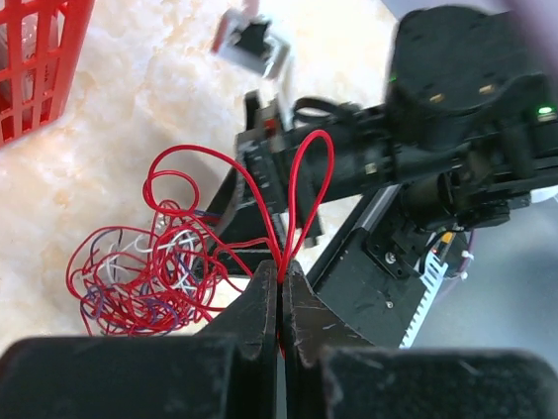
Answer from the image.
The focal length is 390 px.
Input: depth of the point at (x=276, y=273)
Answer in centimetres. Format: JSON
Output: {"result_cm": 13}
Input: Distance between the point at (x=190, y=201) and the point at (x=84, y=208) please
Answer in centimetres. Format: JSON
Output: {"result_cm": 9}
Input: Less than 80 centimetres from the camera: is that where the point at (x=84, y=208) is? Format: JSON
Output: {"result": true}
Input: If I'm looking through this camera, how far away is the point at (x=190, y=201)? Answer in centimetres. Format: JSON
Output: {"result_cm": 36}
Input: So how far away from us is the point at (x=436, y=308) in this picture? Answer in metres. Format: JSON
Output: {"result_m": 0.46}
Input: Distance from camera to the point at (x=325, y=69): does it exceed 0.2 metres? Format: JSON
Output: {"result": true}
